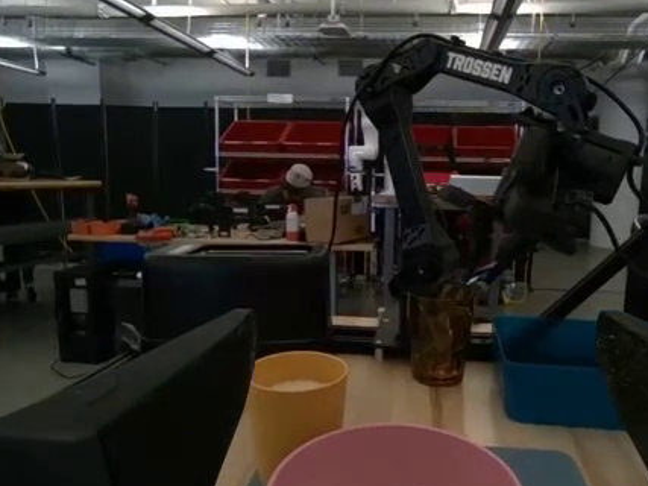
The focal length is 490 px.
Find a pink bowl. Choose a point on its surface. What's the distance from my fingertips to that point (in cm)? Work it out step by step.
Where the fingertips would meet: at (437, 336), depth ≈ 11.0 cm
Pink bowl: at (363, 467), depth ≈ 34.8 cm
Ahead = object depth - fingertip depth = 34.8 - 11.0 = 23.8 cm
Right of the fingertips ≈ -3.0 cm
Down from the fingertips ≈ 13.5 cm
Total distance = √(ahead² + right² + down²) = √(23.8² + (-3.0)² + 13.5²) = 27.5 cm
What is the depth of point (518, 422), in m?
0.523
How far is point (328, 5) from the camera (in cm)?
417.3
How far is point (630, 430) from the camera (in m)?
0.095
